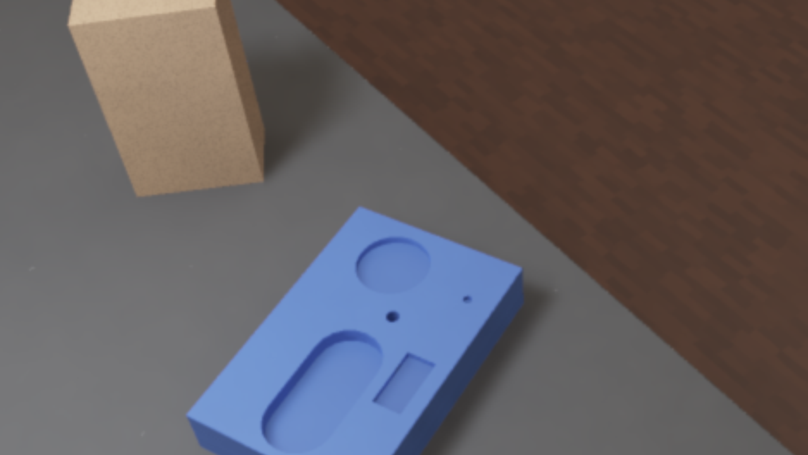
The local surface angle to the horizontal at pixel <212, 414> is 1°.
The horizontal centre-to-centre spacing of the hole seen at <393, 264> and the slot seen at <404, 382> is 4.1 inches.
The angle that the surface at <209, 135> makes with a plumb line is 0°.
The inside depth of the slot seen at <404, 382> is 0.2 inches.
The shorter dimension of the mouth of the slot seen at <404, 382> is 0.9 inches.
